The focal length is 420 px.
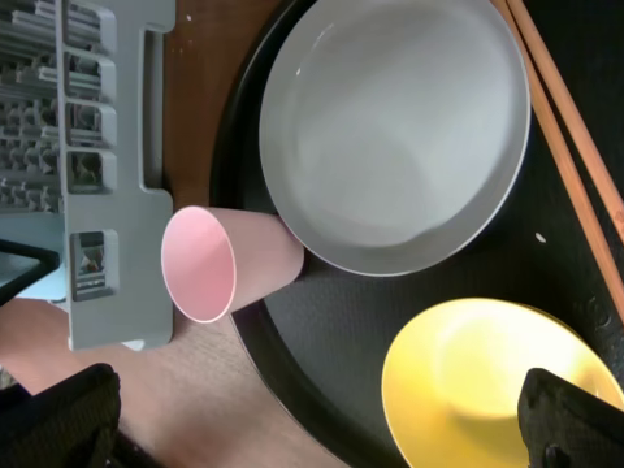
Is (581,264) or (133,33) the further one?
(133,33)

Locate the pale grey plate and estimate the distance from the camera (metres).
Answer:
(393,124), 0.275 metres

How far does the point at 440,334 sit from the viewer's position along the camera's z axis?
0.809ft

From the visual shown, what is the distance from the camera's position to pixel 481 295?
0.252 meters

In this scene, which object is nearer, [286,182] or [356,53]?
[356,53]

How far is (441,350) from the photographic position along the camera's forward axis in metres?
0.257

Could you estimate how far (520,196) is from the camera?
0.233 meters

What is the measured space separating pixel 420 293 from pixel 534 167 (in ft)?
0.338

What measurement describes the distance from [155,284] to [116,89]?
0.620ft

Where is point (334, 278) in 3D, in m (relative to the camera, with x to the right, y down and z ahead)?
(0.017, 0.034, 0.318)

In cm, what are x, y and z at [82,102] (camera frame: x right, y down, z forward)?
(-19.3, -11.1, 35.5)

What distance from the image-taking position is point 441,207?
26.1 cm

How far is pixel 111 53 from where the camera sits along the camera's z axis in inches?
14.40

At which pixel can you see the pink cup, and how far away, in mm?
[217, 260], 323 mm

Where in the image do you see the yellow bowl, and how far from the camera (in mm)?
(503, 377), 244 mm

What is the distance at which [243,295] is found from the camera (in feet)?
0.890

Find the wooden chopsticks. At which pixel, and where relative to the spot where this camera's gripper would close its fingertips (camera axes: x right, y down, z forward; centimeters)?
[606, 194], offset (14.4, -5.4, 10.9)

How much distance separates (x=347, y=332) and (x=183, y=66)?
0.953ft

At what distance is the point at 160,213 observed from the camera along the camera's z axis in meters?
0.424

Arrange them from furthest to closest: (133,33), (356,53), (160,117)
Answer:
(160,117) → (133,33) → (356,53)

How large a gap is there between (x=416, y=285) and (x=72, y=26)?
13.43 inches
